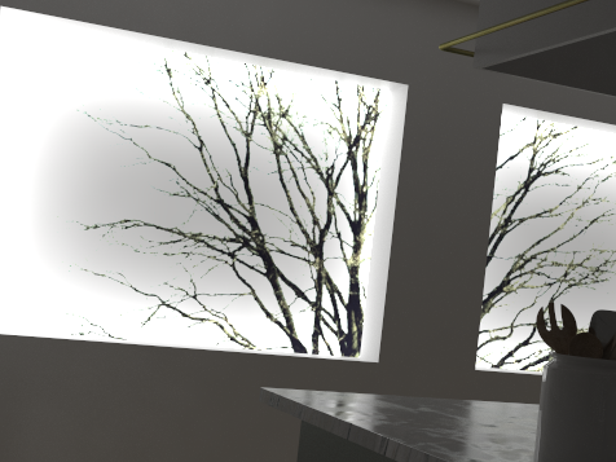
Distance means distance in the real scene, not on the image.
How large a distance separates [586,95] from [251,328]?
197 centimetres

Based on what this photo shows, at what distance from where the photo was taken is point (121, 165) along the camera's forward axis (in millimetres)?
5167

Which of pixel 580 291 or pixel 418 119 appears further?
pixel 580 291

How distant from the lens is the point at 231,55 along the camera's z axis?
501cm

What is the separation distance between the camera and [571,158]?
19.5 feet

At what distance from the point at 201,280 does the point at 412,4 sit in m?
1.57

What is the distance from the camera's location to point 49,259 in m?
5.07

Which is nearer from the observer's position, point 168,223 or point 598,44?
point 598,44

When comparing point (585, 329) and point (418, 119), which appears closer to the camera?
point (418, 119)

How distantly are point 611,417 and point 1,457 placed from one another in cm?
319

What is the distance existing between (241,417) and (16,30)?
189 cm

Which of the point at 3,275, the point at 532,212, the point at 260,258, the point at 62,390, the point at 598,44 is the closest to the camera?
the point at 598,44

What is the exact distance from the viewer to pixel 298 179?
17.8 feet

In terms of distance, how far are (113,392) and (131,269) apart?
25.6 inches

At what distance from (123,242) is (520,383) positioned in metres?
1.94

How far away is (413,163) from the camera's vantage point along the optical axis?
5.19 meters

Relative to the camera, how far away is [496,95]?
5.33 metres

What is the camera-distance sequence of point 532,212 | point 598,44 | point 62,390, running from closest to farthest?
1. point 598,44
2. point 62,390
3. point 532,212

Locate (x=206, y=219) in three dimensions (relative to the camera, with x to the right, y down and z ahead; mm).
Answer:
(-453, -52, 5292)

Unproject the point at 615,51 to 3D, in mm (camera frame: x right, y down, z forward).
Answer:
(664, -390, 2432)

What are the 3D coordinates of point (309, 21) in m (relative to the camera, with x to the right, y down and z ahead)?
(0.01, -0.91, 5.03)

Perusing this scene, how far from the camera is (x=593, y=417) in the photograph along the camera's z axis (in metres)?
1.95

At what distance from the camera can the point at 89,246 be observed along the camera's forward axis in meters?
5.12
